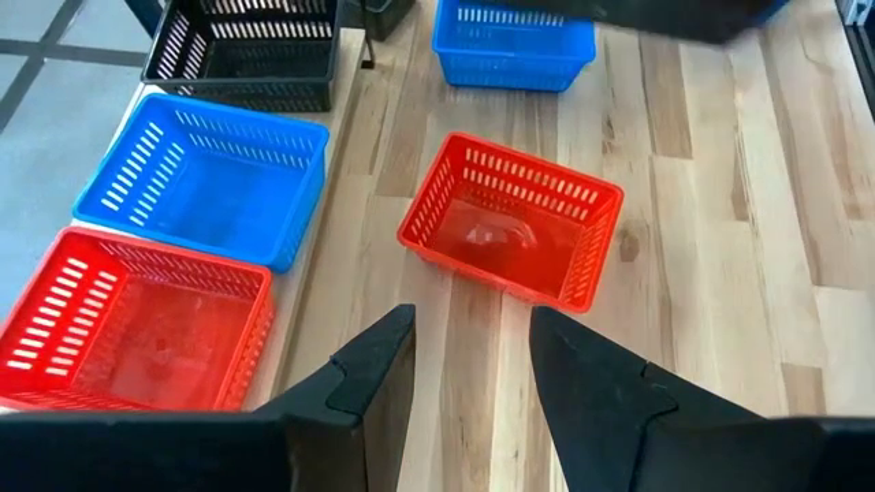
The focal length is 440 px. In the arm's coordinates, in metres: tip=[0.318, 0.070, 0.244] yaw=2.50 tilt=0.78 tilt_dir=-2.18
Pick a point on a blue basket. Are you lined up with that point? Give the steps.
Blue basket: at (502, 62)
Going straight down, the gripper lands at: (466, 414)
Error right in the image: about 0.042 m
Error up in the image: about 0.313 m
Image right, in the arm's axes = (cos(yaw), sin(yaw)) = (cos(2.50), sin(2.50)) = (-0.801, 0.598)
Image up, in the arm's axes = (-sin(yaw), cos(yaw)) = (-0.598, -0.801)
Move = error right * image right + error up * image up = 0.042 * (-0.801, 0.598) + 0.313 * (-0.598, -0.801) = (-0.221, -0.226) m
Target = tip + move = (0.318, 0.070) + (-0.221, -0.226) = (0.097, -0.156) m
Length of the move = sqrt((-0.221)^2 + (-0.226)^2) = 0.316 m
Lined up (within 0.02 m)? 0.316 >= 0.02, so no
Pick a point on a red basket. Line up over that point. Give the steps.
Red basket: at (512, 217)
Going straight down, the gripper lands at: (466, 414)
Error right in the image: about 0.047 m
Error up in the image: about 0.170 m
Image right, in the arm's axes = (cos(yaw), sin(yaw)) = (cos(2.50), sin(2.50)) = (-0.801, 0.598)
Image up, in the arm's axes = (-sin(yaw), cos(yaw)) = (-0.598, -0.801)
Move = error right * image right + error up * image up = 0.047 * (-0.801, 0.598) + 0.170 * (-0.598, -0.801) = (-0.139, -0.108) m
Target = tip + move = (0.318, 0.070) + (-0.139, -0.108) = (0.179, -0.038) m
Length of the move = sqrt((-0.139)^2 + (-0.108)^2) = 0.176 m
Lined up already (within 0.02 m)? 0.176 >= 0.02, so no
